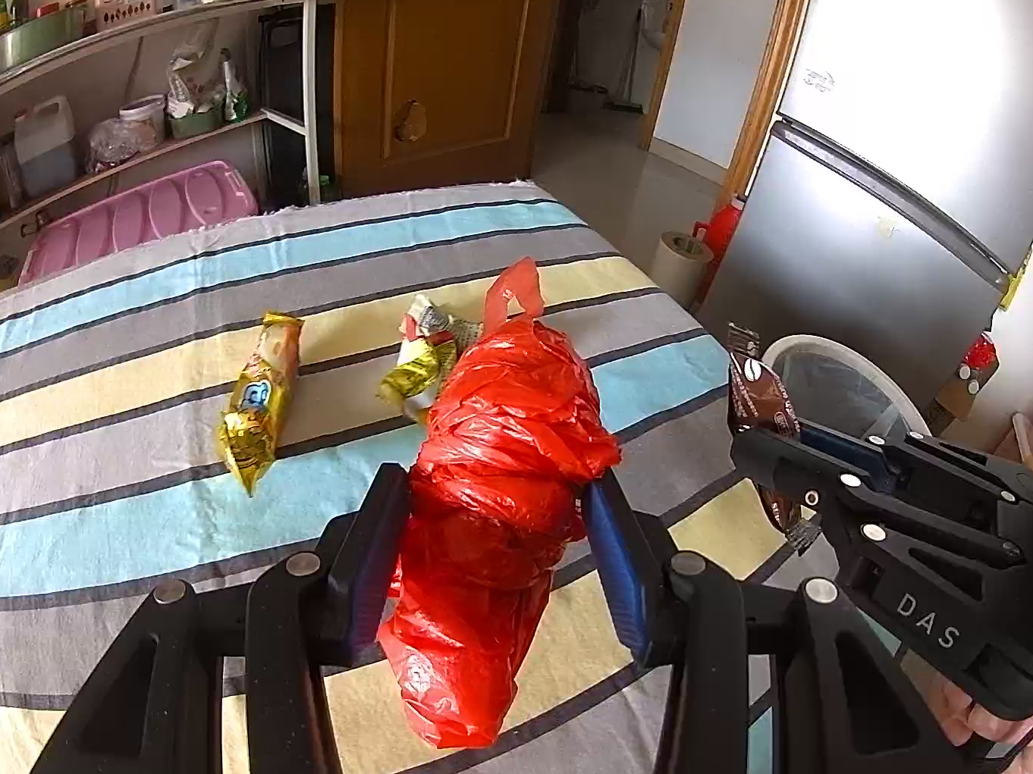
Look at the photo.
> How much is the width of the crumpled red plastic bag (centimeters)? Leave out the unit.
4.3
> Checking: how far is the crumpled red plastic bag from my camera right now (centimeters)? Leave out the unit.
9.9
